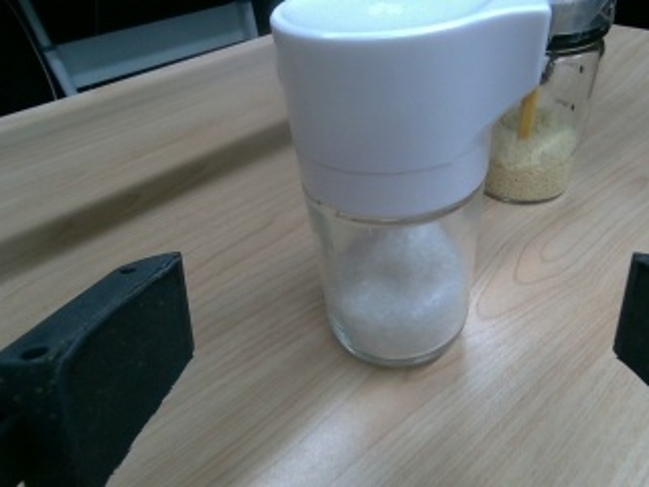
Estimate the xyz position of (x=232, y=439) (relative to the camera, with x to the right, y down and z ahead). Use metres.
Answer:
(-0.034, 0.073, 0.166)

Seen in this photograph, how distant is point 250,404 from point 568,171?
0.209m

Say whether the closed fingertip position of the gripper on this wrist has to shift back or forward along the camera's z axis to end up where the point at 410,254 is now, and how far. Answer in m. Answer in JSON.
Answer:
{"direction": "forward", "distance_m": 0.023}

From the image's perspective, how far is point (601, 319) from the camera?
18.2cm

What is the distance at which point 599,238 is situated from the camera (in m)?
0.218

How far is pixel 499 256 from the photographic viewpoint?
21.9 cm

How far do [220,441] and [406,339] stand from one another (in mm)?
79

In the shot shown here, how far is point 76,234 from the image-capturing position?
278 millimetres

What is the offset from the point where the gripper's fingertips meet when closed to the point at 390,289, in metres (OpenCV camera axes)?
(0.004, 0.007, 0.032)

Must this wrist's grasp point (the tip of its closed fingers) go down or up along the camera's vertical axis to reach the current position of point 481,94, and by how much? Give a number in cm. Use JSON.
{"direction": "up", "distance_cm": 4.4}

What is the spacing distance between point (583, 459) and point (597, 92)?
0.314 metres

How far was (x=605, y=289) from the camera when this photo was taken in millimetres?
194

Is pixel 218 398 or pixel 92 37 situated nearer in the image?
pixel 218 398

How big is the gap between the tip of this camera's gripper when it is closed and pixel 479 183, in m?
0.043

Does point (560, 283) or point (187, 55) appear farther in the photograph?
point (187, 55)

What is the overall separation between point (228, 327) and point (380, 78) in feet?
0.475

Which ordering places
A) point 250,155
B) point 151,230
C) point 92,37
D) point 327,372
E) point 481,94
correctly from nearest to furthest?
point 481,94
point 327,372
point 151,230
point 250,155
point 92,37

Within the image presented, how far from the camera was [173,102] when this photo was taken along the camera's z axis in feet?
1.378

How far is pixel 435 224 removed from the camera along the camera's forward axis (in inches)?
5.07

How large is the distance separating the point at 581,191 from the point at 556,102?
0.226 feet

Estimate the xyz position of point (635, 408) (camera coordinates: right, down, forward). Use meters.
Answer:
(0.114, 0.061, 0.151)

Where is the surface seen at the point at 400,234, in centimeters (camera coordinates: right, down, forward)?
(2.3, -0.3, 13.0)

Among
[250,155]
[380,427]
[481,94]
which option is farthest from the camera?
[250,155]

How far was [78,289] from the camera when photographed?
0.240 m

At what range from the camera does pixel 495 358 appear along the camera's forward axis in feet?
0.576

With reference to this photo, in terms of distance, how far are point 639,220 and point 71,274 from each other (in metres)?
0.310

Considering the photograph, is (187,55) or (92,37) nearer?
(92,37)
